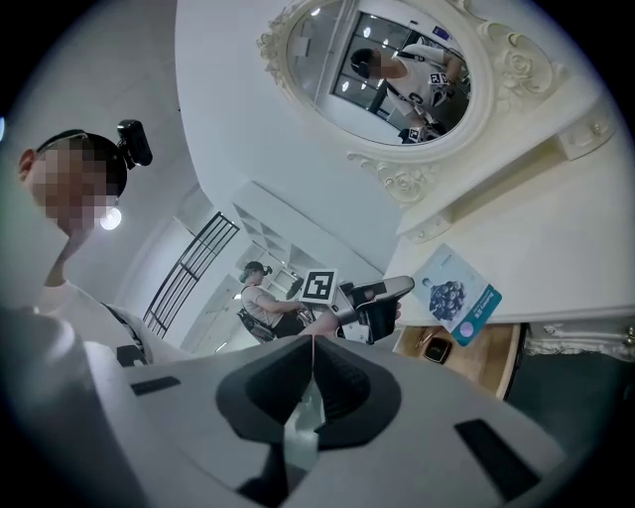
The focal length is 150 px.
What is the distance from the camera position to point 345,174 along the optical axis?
2.080 feet

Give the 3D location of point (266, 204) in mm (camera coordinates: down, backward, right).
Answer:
(-444, -1148, -398)

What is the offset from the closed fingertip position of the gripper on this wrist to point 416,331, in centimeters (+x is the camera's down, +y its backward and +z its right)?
(18.0, -29.7, 33.2)

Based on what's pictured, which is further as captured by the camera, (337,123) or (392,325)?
(337,123)

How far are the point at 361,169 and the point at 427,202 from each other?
272mm

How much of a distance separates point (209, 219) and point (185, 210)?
931 mm

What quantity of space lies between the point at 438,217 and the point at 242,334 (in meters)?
4.72

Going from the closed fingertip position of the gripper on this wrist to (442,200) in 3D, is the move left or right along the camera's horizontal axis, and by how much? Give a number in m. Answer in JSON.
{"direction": "right", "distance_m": 0.372}

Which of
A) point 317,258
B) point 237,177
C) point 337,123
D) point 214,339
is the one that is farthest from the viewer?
point 214,339

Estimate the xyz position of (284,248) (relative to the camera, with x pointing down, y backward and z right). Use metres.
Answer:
(-0.102, -1.387, -0.292)

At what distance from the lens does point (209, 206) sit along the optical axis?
344.4 cm

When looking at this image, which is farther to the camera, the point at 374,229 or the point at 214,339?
the point at 214,339

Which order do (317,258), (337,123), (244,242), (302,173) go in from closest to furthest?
(337,123), (302,173), (317,258), (244,242)

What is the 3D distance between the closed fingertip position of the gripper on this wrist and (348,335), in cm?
14.1

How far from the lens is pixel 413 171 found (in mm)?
408

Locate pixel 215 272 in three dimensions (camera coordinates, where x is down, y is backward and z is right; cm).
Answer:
(27.6, -288.9, -214.4)

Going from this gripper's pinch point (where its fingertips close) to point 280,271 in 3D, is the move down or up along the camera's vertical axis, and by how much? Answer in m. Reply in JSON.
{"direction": "down", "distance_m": 0.251}

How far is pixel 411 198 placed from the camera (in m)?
0.49

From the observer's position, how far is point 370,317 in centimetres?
23.2

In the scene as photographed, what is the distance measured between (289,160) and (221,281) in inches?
117.94

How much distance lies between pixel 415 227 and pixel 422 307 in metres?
0.26

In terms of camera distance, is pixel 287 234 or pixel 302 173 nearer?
pixel 302 173

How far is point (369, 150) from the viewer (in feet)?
1.42

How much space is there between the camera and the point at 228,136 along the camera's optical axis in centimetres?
80.8

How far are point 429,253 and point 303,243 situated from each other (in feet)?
2.80

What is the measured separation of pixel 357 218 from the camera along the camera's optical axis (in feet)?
2.81

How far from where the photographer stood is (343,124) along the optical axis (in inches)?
17.49
